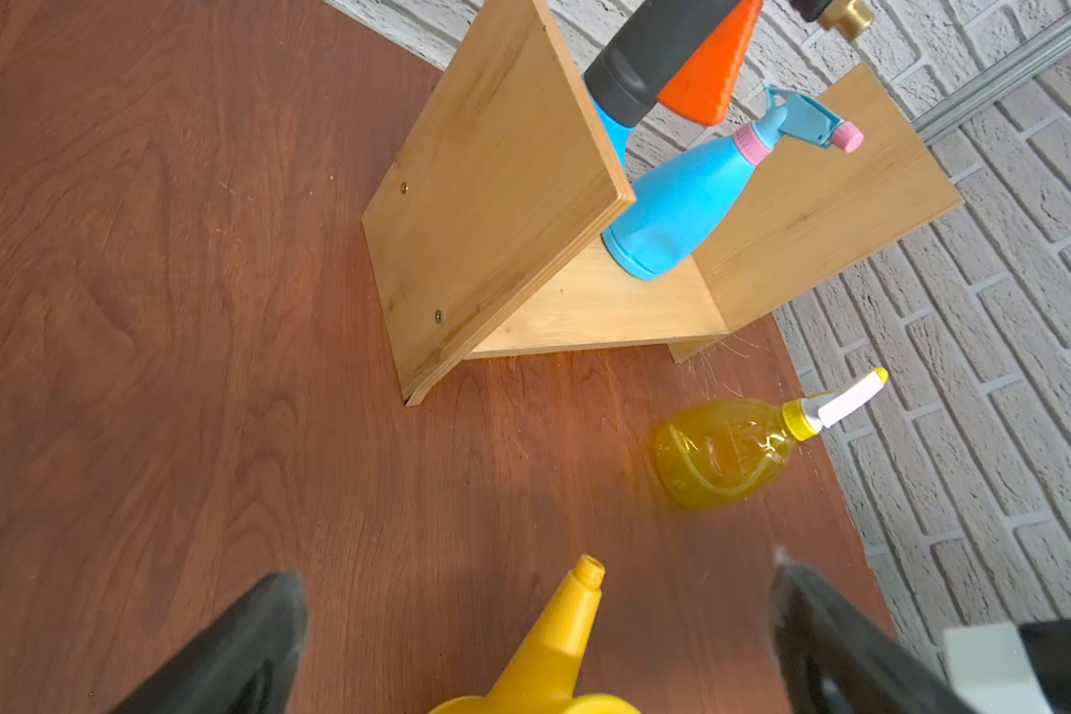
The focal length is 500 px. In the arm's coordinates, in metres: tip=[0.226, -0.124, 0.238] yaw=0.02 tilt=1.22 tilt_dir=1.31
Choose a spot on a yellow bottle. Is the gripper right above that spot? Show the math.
Yellow bottle: pixel (724, 448)
Spot straight below the gripper: (254, 665)
Error right in the picture: about 0.324 m
Error up in the picture: about 0.158 m
Picture right, in the arm's axes = (cos(yaw), sin(yaw)) = (cos(0.02), sin(0.02)) = (1.000, 0.020)
Picture up, in the arm's axes = (-sin(yaw), cos(yaw)) = (-0.020, 1.000)
Move = error right * picture right + error up * picture up = 0.324 * (1.000, 0.020) + 0.158 * (-0.020, 1.000) = (0.321, 0.164) m
New position = tip + move = (0.226, -0.124) + (0.321, 0.164) = (0.547, 0.040) m
Distance to move = sqrt(0.321^2 + 0.164^2) = 0.360 m
Lined up (within 0.02 m)? 0.360 >= 0.02, so no
